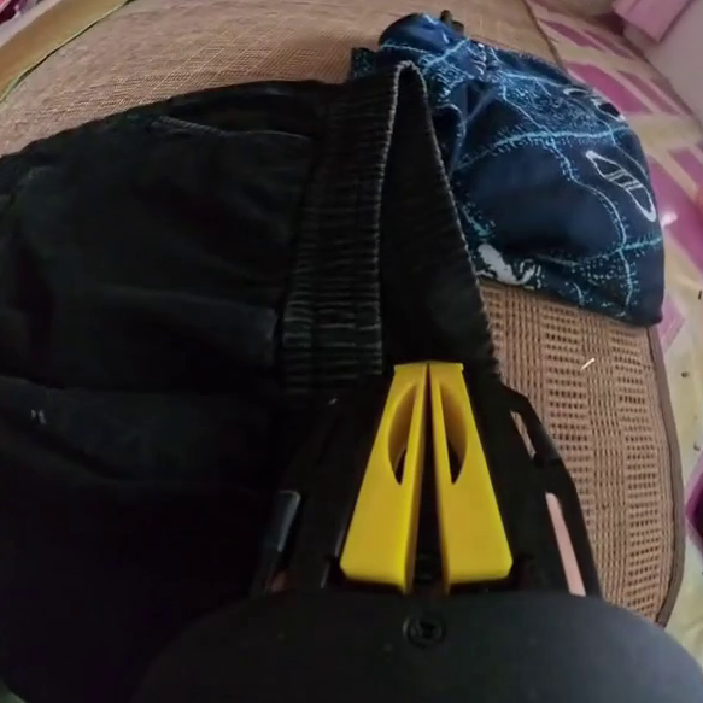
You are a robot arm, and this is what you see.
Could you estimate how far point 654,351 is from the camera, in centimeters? 23.4 cm.
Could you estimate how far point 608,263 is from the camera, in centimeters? 21.7 cm.
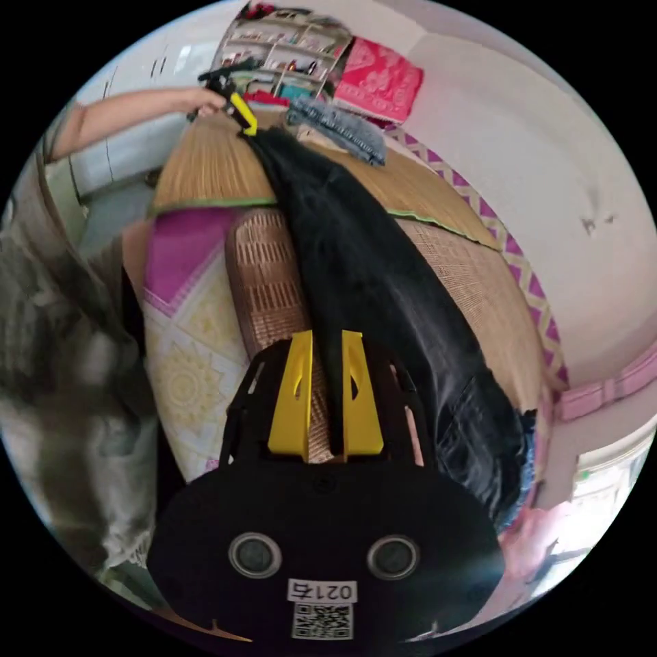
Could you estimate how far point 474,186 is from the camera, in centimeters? 126.3 cm.
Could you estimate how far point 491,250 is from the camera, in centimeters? 104.8 cm.
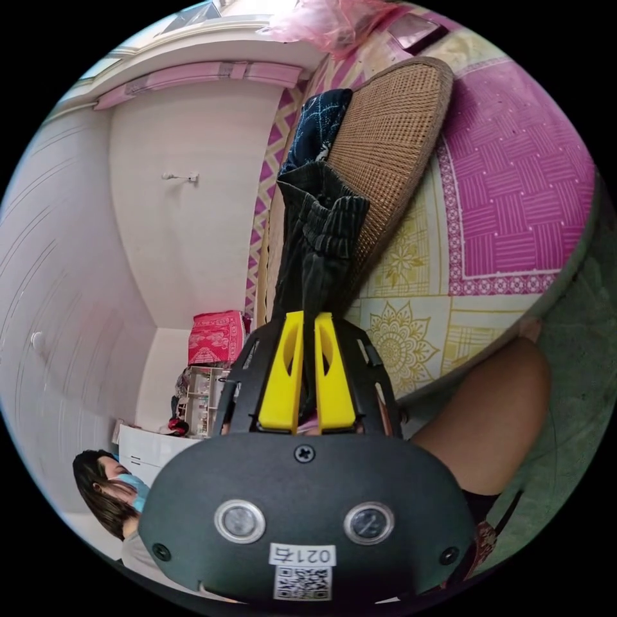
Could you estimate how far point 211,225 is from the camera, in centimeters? 195.9 cm.
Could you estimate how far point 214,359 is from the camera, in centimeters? 287.7 cm.
